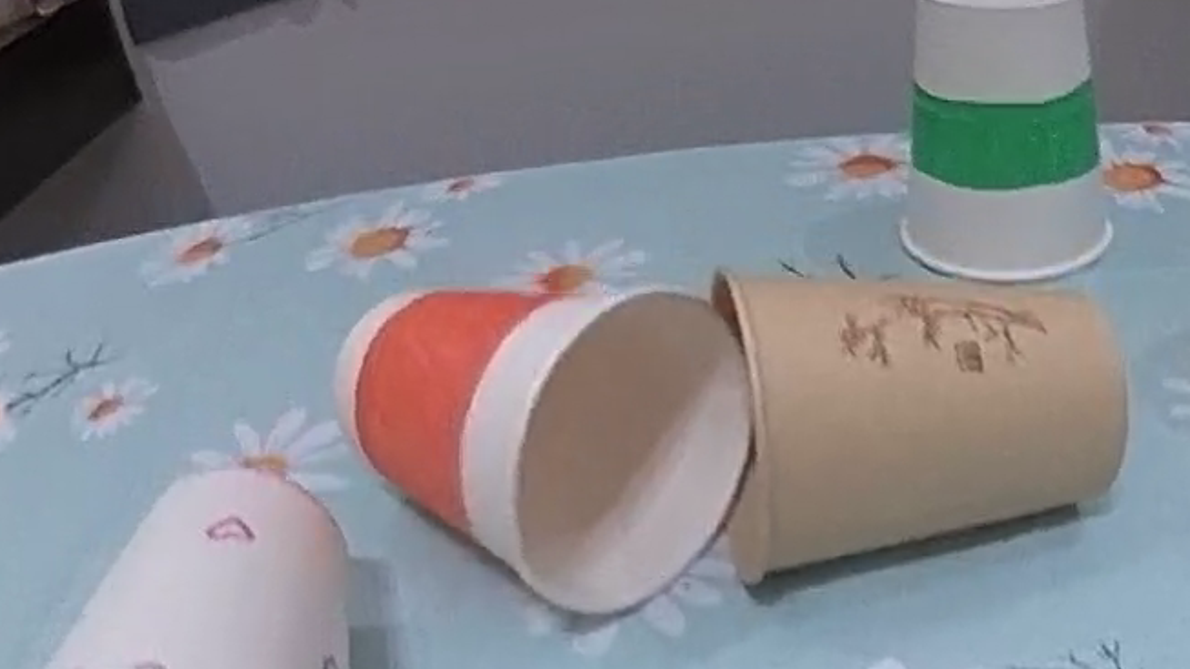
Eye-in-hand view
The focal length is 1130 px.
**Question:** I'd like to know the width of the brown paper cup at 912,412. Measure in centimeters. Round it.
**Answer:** 6 cm

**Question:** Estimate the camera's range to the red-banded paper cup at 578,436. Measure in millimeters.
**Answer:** 243 mm

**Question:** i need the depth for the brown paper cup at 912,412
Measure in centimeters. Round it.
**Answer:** 23 cm

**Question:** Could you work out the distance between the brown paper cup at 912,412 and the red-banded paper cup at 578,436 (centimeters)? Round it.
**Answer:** 7 cm

